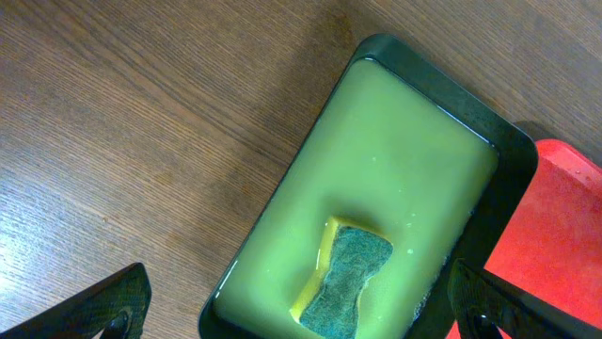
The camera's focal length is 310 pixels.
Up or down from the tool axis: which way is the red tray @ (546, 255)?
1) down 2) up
1
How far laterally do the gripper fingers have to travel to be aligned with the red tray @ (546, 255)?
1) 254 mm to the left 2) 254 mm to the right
2
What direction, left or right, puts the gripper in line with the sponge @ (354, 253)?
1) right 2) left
1
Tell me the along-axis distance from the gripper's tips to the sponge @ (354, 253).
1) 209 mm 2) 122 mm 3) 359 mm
2
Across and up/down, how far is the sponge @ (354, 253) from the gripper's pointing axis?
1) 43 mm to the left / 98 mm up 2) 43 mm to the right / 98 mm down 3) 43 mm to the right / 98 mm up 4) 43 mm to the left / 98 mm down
2
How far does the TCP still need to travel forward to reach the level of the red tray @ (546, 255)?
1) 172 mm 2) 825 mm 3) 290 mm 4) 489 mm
1
